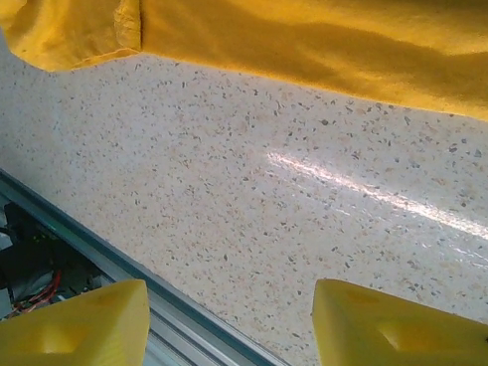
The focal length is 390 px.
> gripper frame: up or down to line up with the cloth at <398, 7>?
up
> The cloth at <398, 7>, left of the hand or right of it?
right
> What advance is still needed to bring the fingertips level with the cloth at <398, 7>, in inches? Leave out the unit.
4.2
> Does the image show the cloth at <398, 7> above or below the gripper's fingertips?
above
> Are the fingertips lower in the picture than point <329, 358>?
no
